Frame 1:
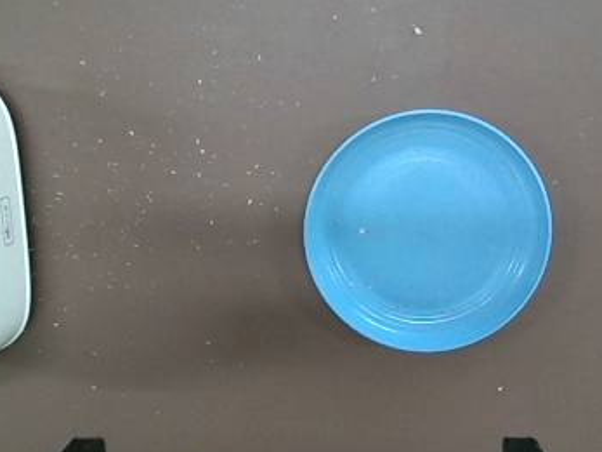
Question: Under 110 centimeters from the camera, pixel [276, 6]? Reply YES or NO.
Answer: YES.

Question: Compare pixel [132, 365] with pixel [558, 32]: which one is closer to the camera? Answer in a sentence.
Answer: Pixel [558, 32] is nearer the lens.

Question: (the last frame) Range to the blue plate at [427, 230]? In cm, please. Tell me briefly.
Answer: 55.0 centimeters.

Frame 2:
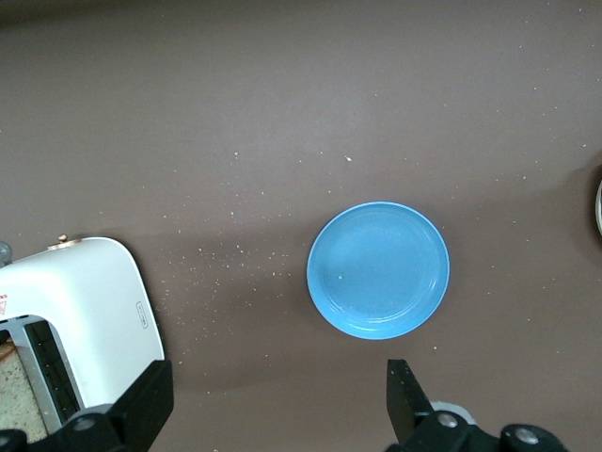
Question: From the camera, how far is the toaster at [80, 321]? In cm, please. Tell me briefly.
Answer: 37.4 centimeters, roughly.

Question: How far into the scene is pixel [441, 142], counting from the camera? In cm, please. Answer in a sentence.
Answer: That's 50.2 centimeters.

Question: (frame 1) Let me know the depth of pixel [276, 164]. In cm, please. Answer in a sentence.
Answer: I'd say 55.5 centimeters.

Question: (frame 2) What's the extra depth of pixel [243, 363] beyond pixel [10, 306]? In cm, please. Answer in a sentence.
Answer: I'd say 19.1 centimeters.

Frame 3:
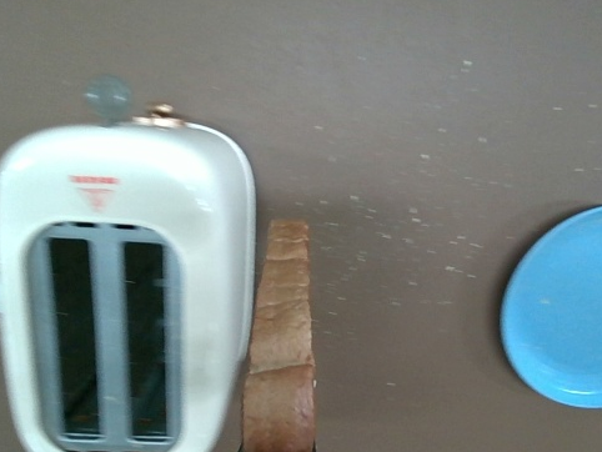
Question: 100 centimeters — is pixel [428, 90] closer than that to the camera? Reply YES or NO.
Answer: YES.

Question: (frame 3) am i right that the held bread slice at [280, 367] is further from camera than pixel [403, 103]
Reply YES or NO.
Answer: NO.

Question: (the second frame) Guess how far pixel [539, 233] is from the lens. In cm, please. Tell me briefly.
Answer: 52.4 centimeters, roughly.

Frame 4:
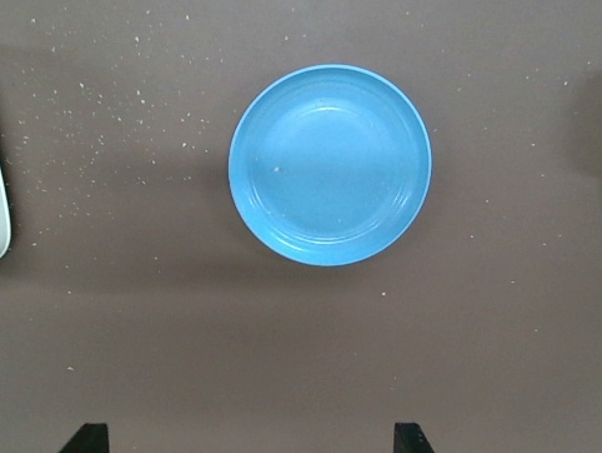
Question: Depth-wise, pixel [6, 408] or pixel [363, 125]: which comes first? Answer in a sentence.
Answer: That would be pixel [363, 125].

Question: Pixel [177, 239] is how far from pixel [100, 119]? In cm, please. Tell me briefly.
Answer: roughly 14.3 centimeters

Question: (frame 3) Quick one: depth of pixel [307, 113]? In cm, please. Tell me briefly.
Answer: About 41.3 centimeters.

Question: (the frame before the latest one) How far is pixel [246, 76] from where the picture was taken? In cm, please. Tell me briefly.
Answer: Maybe 40.7 centimeters.

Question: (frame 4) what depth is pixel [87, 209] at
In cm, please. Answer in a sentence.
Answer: The camera is 50.2 centimeters from pixel [87, 209].

